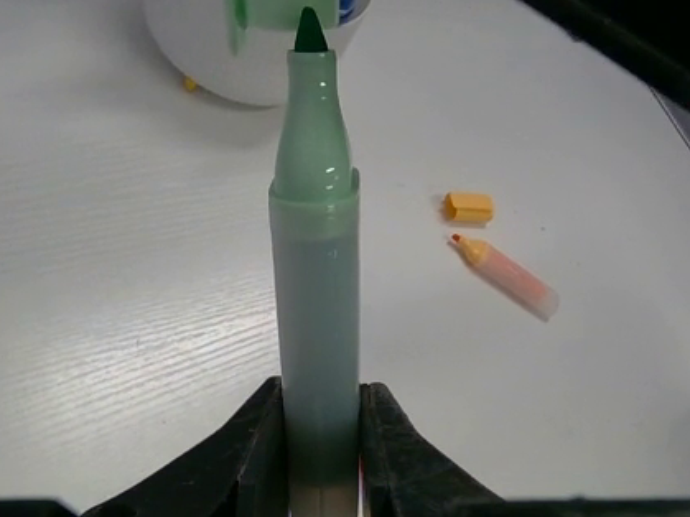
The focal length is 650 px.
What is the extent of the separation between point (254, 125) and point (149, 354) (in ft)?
0.644

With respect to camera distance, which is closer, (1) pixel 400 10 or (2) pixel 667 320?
(2) pixel 667 320

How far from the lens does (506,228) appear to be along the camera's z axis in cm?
54.7

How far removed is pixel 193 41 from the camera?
434mm

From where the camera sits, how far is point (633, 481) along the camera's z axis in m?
0.473

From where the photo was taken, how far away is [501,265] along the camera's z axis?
0.507 m

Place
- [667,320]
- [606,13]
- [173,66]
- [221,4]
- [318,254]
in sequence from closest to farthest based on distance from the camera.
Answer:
[606,13], [318,254], [221,4], [173,66], [667,320]

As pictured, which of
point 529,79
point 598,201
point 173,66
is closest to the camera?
point 173,66

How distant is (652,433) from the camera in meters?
0.506

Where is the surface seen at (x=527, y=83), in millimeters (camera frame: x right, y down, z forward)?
(184, -175, 664)

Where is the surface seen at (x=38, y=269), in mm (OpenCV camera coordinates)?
(-171, 6, 361)

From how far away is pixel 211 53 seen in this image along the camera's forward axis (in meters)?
0.435

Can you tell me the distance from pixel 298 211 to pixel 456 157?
480 millimetres

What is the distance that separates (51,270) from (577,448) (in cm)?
37.7

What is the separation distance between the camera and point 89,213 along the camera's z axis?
0.391m

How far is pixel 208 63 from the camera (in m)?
0.443

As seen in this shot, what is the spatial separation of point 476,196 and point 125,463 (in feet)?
1.109

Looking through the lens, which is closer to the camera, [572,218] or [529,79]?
[572,218]

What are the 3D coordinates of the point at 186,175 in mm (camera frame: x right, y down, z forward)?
(-105, -54, 434)

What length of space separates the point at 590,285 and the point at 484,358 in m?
0.152

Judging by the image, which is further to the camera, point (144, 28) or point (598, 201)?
point (598, 201)

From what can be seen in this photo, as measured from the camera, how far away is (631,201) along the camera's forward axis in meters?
0.648

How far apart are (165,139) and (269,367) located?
172mm
